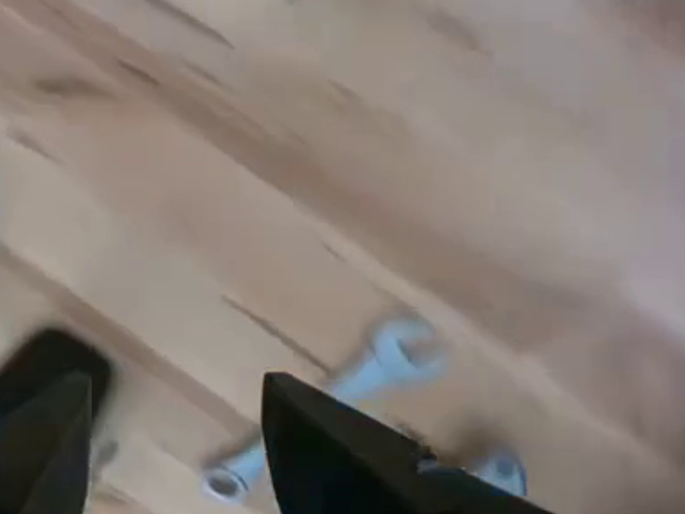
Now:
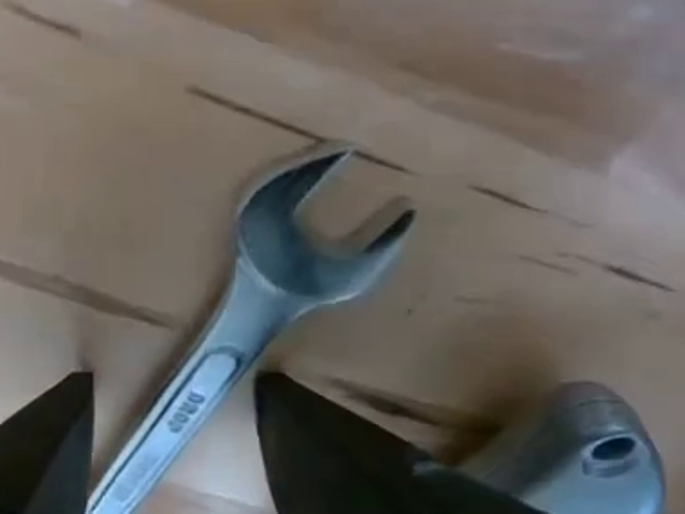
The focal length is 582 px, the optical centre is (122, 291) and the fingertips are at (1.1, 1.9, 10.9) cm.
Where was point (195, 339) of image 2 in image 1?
[334, 378]
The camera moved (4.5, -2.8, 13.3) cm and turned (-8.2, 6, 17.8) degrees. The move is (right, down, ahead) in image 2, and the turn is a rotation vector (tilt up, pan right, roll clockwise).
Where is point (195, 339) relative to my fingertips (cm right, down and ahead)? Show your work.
Match in image 1: (334, 378)
Lens distortion: small
Corrected for the turn = (334, 378) rotated by (8.2, -6, -17.8) degrees = (271, 237)
Disparity in y = 237 - 339 = -102 px
Pixels from centre = 237 - 291 = -54 px
Depth = (focal length × move down - pixels from centre × move ahead) / disparity = (582 × (-2.8) - (-54) × 13.3) / (-102) = (-1629.6 - (-718.2)) / (-102) = -911.4 / (-102) = 8.9 cm
Right of the camera = (x - centre x) × depth / focal length = (195 - 122) × 8.9 / 582 = 1.1 cm
Down from the camera = (y - centre y) × depth / focal length = (339 - 291) × 8.9 / 582 = 0.7 cm
From the fingertips = (right, down, depth) - fingertips = (1.1, 0.7, 8.9) - (1.1, 1.9, 10.9) = (0.0, -1.2, -2.0) cm
If I closed now, would that point be between the fingertips? maybe
